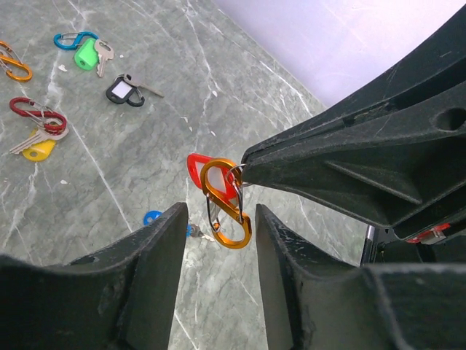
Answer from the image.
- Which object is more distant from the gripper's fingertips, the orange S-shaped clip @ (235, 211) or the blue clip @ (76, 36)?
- the blue clip
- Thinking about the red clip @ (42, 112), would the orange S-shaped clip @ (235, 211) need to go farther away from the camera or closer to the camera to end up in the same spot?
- farther
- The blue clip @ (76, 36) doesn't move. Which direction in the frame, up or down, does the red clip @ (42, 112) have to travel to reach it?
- up
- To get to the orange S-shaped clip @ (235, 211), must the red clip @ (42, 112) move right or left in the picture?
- right
